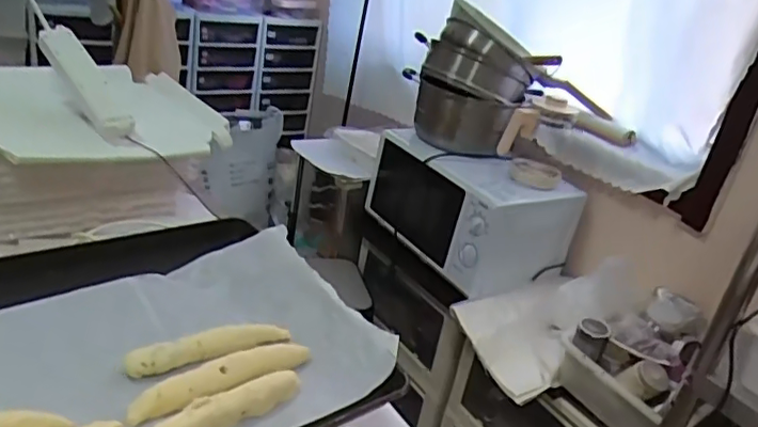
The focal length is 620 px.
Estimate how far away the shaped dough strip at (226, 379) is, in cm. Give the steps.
Opposite edges: (126, 412), (306, 347)
Physical size: about 19.6 cm
Size in pixels = sqrt((306 - 126)^2 + (412 - 347)^2) = 191 px
Distance from the camera = focal length * physical size / size in pixels = 620 * 19.6 / 191 = 63.6 cm
